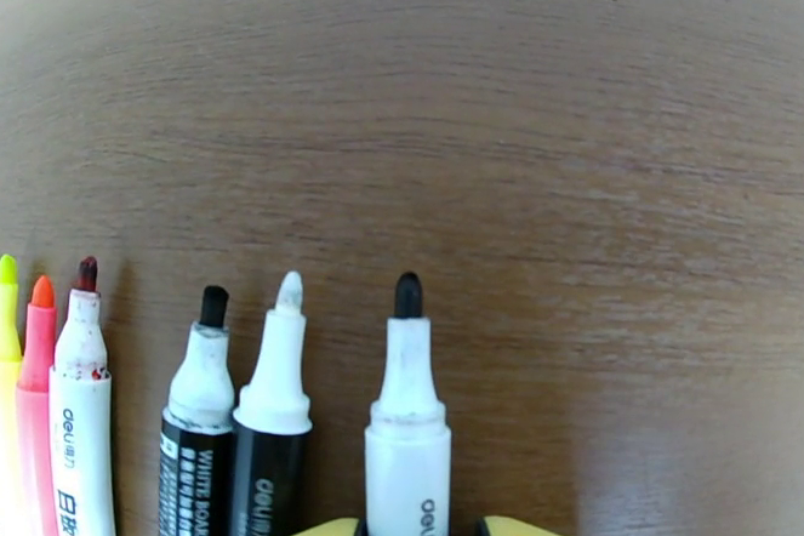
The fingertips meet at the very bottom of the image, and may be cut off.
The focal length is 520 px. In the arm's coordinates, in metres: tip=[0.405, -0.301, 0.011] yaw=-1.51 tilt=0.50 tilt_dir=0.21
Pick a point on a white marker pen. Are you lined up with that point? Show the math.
White marker pen: at (409, 435)
Where the gripper would land: (440, 532)
Error right in the picture ≈ -0.005 m
Error up in the picture ≈ 0.024 m
Picture right, in the arm's axes = (cos(yaw), sin(yaw)) = (cos(-1.51), sin(-1.51)) = (0.061, -0.998)
Picture up, in the arm's axes = (-sin(yaw), cos(yaw)) = (0.998, 0.061)
Move = error right · picture right + error up · picture up = -0.005 · (0.061, -0.998) + 0.024 · (0.998, 0.061) = (0.024, 0.006) m
Goal = tip + move = (0.405, -0.301) + (0.024, 0.006) = (0.429, -0.295) m
Distance to move = √(0.024² + 0.006²) = 0.025 m
Lined up (within 0.02 m)? 0.025 ≥ 0.02, so no
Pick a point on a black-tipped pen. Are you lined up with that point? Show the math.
Black-tipped pen: at (409, 292)
Where the gripper would land: (440, 532)
Error right in the picture ≈ -0.005 m
Error up in the picture ≈ 0.046 m
Picture right, in the arm's axes = (cos(yaw), sin(yaw)) = (cos(-1.51), sin(-1.51)) = (0.061, -0.998)
Picture up, in the arm's axes = (-sin(yaw), cos(yaw)) = (0.998, 0.061)
Move = error right · picture right + error up · picture up = -0.005 · (0.061, -0.998) + 0.046 · (0.998, 0.061) = (0.046, 0.008) m
Goal = tip + move = (0.405, -0.301) + (0.046, 0.008) = (0.451, -0.293) m
Distance to move = √(0.046² + 0.008²) = 0.047 m
Lined up (within 0.02 m)? 0.047 ≥ 0.02, so no
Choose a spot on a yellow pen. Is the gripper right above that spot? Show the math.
Yellow pen: at (1, 355)
Where the gripper would land: (440, 532)
Error right in the picture ≈ -0.107 m
Error up in the picture ≈ 0.030 m
Picture right, in the arm's axes = (cos(yaw), sin(yaw)) = (cos(-1.51), sin(-1.51)) = (0.061, -0.998)
Picture up, in the arm's axes = (-sin(yaw), cos(yaw)) = (0.998, 0.061)
Move = error right · picture right + error up · picture up = -0.107 · (0.061, -0.998) + 0.030 · (0.998, 0.061) = (0.023, 0.109) m
Goal = tip + move = (0.405, -0.301) + (0.023, 0.109) = (0.428, -0.192) m
Distance to move = √(0.023² + 0.109²) = 0.111 m
Lined up (within 0.02 m)? 0.111 ≥ 0.02, so no
